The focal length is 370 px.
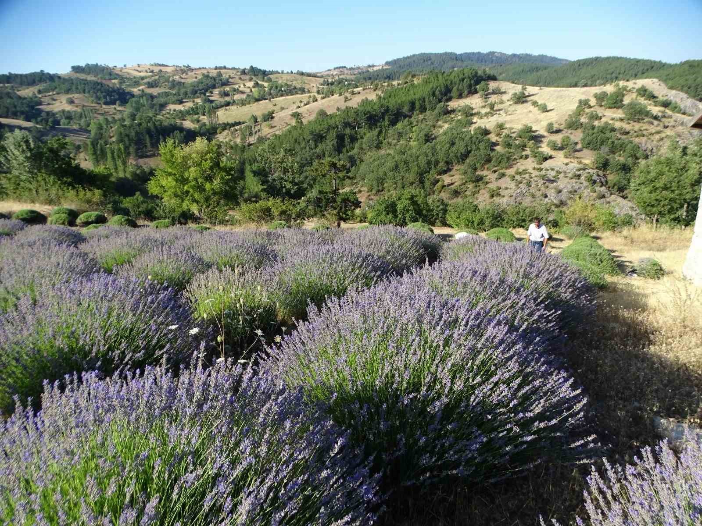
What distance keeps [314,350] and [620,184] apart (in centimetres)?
5358

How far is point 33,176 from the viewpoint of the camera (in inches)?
1024

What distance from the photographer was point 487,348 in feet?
6.57

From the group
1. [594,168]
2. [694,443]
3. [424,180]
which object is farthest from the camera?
[424,180]

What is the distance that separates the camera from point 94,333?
7.11 feet

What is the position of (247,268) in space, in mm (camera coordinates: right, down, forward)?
(-1194, 68, 4203)

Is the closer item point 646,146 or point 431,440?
point 431,440

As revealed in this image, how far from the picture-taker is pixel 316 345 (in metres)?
2.16

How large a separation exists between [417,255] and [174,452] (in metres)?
5.53

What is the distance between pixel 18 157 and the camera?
2650cm

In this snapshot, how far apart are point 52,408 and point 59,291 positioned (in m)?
1.89

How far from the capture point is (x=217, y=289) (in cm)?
347

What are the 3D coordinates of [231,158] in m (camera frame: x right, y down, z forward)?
(-20.40, -17.79, 62.09)

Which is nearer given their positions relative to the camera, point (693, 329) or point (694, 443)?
point (694, 443)

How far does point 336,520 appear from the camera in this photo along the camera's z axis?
1.21 metres

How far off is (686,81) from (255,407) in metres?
91.2

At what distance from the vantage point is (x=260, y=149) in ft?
212

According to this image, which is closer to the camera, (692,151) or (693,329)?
(693,329)

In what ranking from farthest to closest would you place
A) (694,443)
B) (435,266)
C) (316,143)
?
1. (316,143)
2. (435,266)
3. (694,443)

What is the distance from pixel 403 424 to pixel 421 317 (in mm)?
657

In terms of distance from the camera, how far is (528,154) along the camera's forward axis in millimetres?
52844

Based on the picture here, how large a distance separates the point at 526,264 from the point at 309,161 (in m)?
70.1

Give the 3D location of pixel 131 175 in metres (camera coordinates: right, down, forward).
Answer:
(-35.11, -14.09, 58.53)
